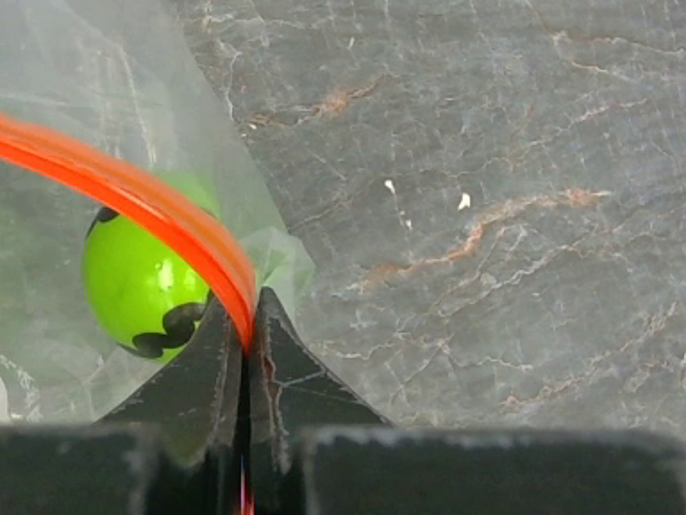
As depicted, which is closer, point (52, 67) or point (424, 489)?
point (424, 489)

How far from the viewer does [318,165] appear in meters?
0.388

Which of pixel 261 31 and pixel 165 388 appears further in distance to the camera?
pixel 261 31

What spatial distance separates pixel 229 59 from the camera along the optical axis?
14.74 inches

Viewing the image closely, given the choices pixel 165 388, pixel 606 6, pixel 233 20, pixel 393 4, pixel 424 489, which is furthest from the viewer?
pixel 606 6

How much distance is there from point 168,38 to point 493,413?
278mm

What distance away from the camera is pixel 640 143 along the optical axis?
1.521 ft

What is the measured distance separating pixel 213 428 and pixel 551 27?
0.428 metres

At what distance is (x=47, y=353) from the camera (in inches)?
13.13

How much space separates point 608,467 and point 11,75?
36.2cm

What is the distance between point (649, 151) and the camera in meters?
0.466

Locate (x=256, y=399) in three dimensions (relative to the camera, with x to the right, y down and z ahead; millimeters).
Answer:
(-11, 19, 92)

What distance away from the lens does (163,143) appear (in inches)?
14.07

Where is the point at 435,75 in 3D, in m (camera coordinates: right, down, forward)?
(0.054, -0.108, 0.417)

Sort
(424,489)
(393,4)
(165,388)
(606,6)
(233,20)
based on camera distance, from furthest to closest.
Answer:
(606,6) > (393,4) > (233,20) > (165,388) > (424,489)

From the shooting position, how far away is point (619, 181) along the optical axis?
456mm

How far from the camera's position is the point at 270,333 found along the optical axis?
4.54 inches

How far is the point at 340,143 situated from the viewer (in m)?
0.394

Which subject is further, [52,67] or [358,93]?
[358,93]

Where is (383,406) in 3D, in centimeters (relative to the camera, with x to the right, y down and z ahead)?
(2.1, 8.1, 39.3)

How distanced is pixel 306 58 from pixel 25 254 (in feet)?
0.611

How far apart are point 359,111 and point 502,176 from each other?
96mm

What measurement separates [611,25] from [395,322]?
243 millimetres
